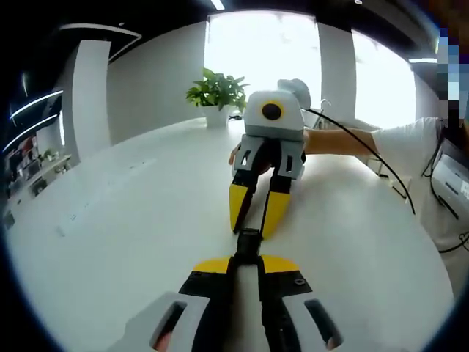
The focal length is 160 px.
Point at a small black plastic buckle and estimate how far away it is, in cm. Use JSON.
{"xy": [250, 237], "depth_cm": 13.9}
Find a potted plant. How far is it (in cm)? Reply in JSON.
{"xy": [217, 93], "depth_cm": 73.5}
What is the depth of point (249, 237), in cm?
14.0
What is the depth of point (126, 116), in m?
2.277
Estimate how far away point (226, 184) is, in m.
0.250
